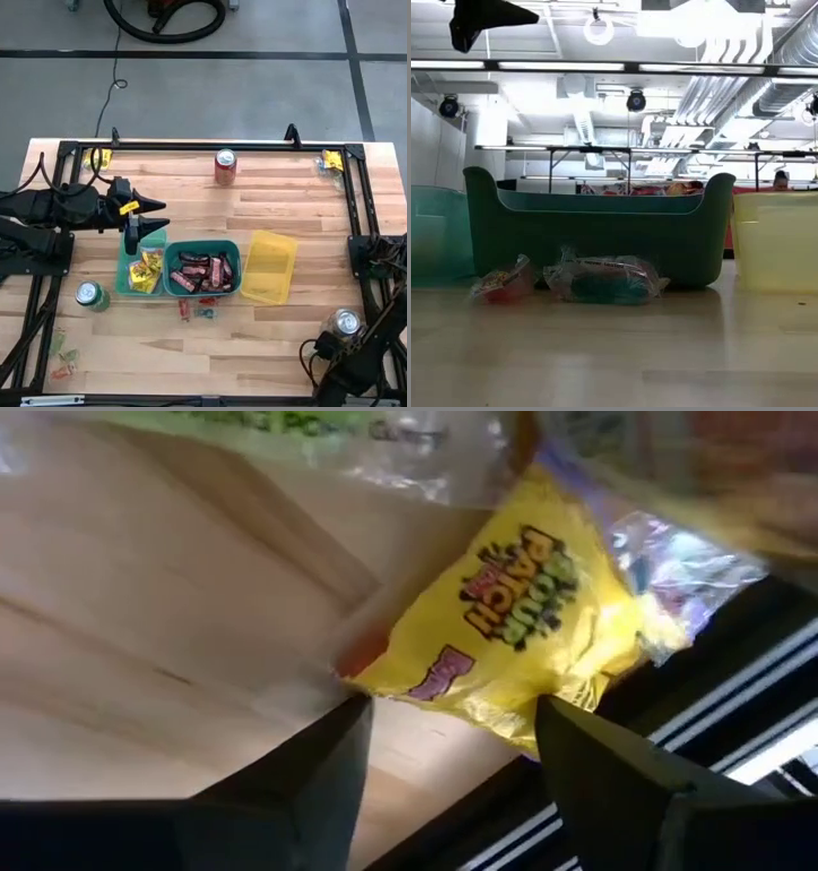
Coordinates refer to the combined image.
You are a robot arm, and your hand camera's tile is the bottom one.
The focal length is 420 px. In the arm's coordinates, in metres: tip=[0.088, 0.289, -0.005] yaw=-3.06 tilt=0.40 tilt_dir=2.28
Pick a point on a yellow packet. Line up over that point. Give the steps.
Yellow packet: pixel (511, 622)
Going straight down, the gripper lands at: (456, 711)
Offset right in the picture ≈ 0.009 m
Offset up in the picture ≈ 0.031 m
Picture right, in the arm's axes = (cos(yaw), sin(yaw)) = (cos(-3.06), sin(-3.06)) = (-0.997, -0.082)
Picture up, in the arm's axes = (-sin(yaw), cos(yaw)) = (0.082, -0.997)
Move = offset right × picture right + offset up × picture up = 0.009 × (-0.997, -0.082) + 0.031 × (0.082, -0.997) = (-0.006, -0.032) m
New position = tip + move = (0.088, 0.289) + (-0.006, -0.032) = (0.082, 0.257) m
Length of the move = √((-0.006)² + (-0.032)²) = 0.033 m
Lined up before the move (within 0.02 m)? 0.033 ≥ 0.02, so no
